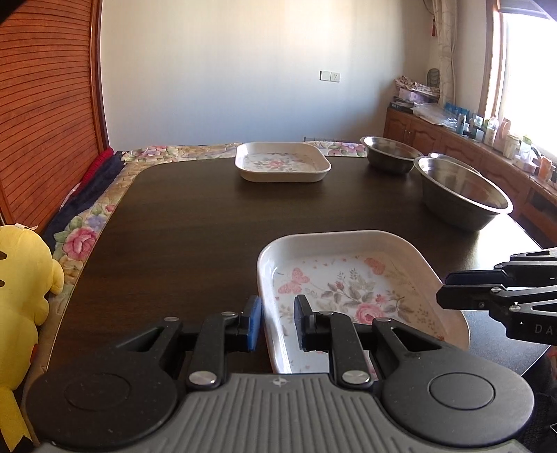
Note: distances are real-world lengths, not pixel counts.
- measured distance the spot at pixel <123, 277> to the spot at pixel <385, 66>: 245.0 centimeters
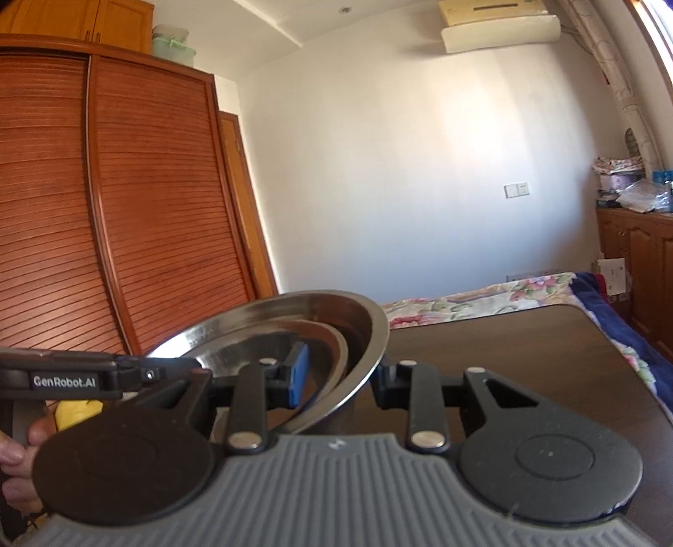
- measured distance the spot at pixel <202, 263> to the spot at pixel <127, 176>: 49.2 centimeters
